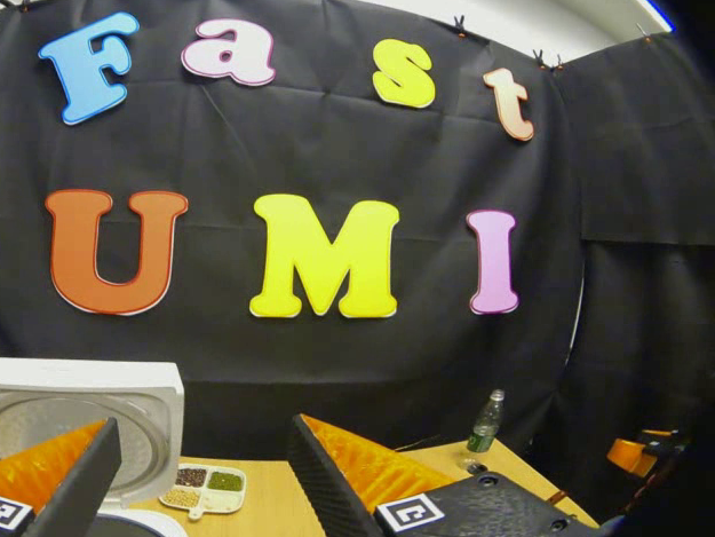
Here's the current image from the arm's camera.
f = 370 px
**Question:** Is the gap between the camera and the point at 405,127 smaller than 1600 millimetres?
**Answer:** yes

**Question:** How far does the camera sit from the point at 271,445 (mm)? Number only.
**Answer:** 767

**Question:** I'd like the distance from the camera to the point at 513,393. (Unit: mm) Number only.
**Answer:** 925

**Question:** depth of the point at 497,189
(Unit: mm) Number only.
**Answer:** 925

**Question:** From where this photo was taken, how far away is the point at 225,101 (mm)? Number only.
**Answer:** 699

